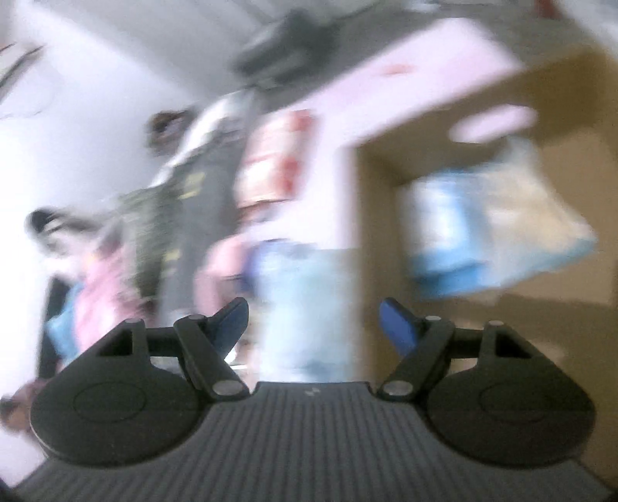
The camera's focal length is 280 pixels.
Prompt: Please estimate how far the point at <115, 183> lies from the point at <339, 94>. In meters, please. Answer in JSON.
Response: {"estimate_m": 2.633}

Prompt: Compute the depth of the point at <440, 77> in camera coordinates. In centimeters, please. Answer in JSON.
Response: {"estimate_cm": 37.2}

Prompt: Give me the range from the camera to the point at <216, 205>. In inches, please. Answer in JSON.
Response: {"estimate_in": 21.7}

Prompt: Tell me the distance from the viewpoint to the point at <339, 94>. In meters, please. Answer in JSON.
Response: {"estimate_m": 0.531}

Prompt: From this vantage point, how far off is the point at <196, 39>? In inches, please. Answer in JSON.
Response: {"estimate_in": 78.3}

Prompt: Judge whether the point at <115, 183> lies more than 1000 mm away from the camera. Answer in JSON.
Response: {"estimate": true}

